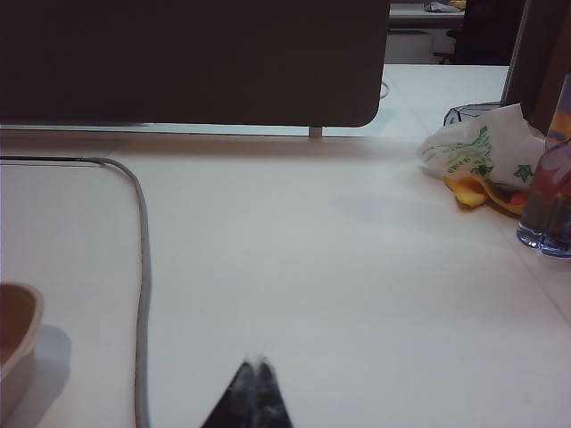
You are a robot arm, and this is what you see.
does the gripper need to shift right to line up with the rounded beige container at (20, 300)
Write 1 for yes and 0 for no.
0
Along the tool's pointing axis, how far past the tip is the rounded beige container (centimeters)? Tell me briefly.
The rounded beige container: 13.6 cm.
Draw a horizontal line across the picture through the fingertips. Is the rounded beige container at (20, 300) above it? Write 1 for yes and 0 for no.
1.
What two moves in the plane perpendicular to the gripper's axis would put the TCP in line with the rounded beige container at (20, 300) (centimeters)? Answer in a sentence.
You'd move 17.5 cm left and 11.1 cm down.
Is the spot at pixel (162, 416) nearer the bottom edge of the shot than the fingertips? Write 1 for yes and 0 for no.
1.
